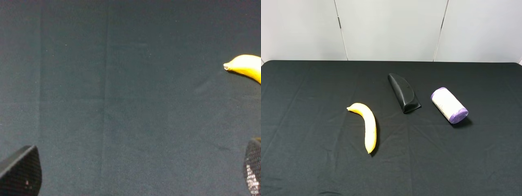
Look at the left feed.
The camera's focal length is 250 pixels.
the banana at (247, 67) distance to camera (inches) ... 17
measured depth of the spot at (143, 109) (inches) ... 16
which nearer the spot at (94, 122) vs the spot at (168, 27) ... spot at (94, 122)
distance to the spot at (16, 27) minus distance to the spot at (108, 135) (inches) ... 5
